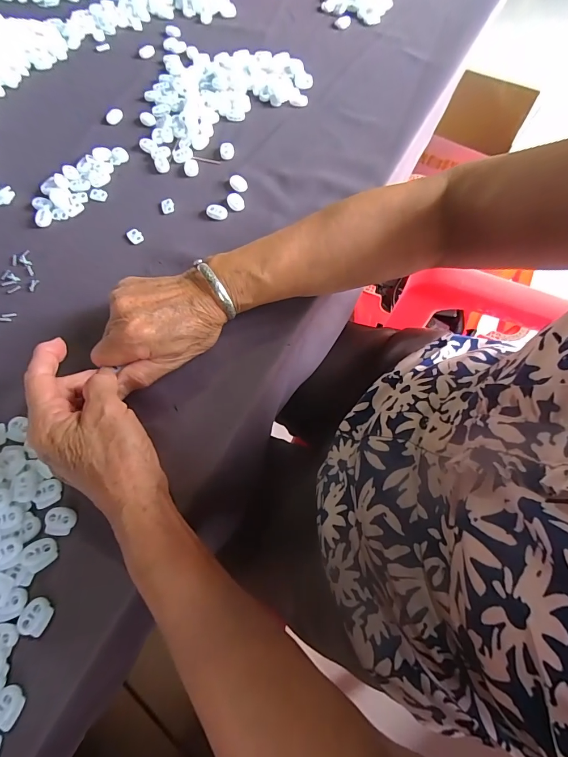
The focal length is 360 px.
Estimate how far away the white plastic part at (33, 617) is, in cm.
24.8
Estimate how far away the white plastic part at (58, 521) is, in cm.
26.9
